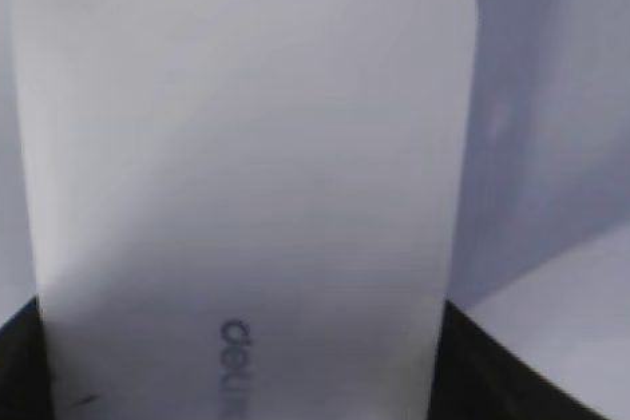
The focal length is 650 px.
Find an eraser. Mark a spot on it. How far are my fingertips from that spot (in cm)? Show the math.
Where the fingertips would meet: pixel (236, 331), depth ≈ 12.1 cm
Eraser: pixel (240, 138), depth ≈ 9.5 cm
Forward = object depth − fingertip depth = 9.5 − 12.1 = -2.6 cm
Right of the fingertips ≈ 0.1 cm
Down from the fingertips ≈ -3.3 cm
Distance = √(forward² + right² + down²) = √((-2.6)² + 0.1² + (-3.3)²) = 4.2 cm
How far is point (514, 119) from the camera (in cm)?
10.8
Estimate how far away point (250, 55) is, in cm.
9.2
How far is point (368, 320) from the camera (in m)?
0.103
